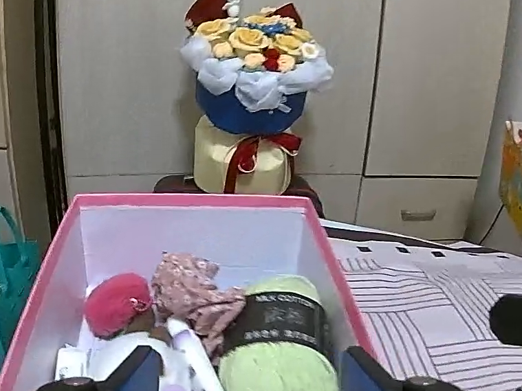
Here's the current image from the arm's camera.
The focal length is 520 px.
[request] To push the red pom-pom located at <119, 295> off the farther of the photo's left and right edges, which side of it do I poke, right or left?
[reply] Left
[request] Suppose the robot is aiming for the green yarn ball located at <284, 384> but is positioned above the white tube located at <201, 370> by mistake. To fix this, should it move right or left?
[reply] Right
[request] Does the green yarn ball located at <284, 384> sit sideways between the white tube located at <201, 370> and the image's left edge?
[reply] No
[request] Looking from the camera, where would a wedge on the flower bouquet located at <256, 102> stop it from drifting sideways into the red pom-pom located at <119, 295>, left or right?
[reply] Left
